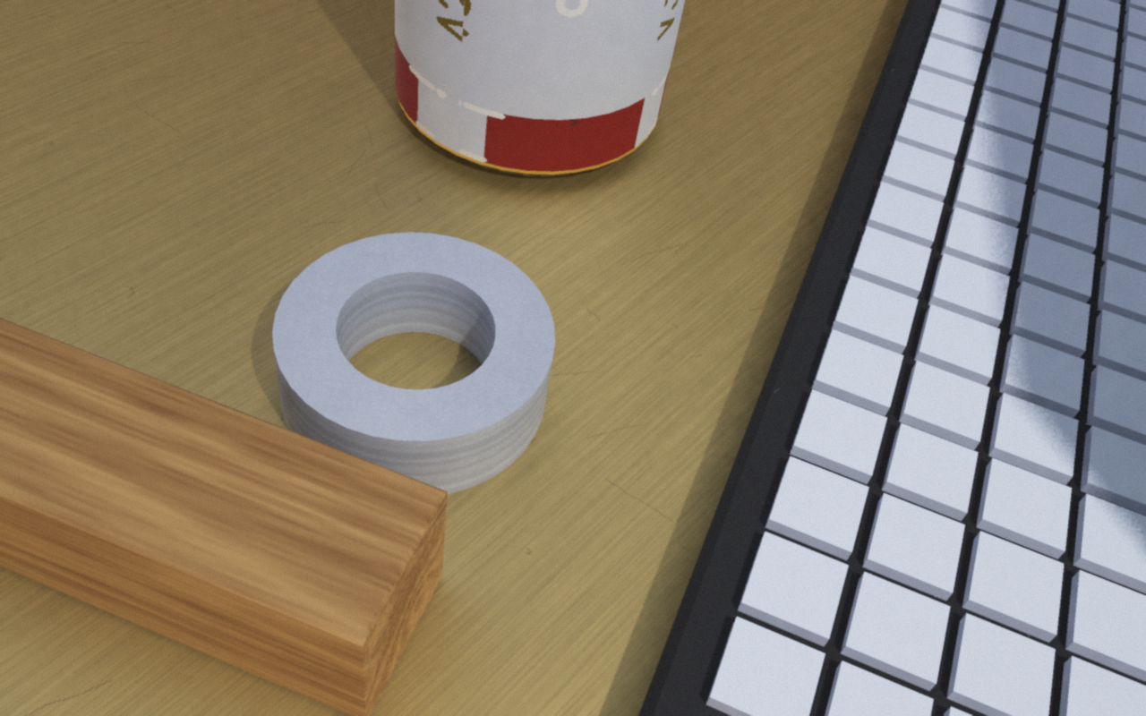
Measured in 3D, the distance from point <481, 234> to point <1106, 95> is 7.4 inches.
In this image, point <90, 339> is behind point <817, 663> by roughly 1.8 inches.
The segment joining point <919, 698> and point <817, 663> has a length of 0.7 inches.
The estimated depth of point <481, 234> from the camera is 10.4 inches.
From point <163, 543> to point <90, 339> it is 3.2 inches.
Point <163, 543> lies at roughly 6.6 inches from the camera.
Comparing how far point <484, 76> and point <919, 698> are from the camera, the nearer is point <919, 698>.
The depth of point <1106, 95> is 12.3 inches.
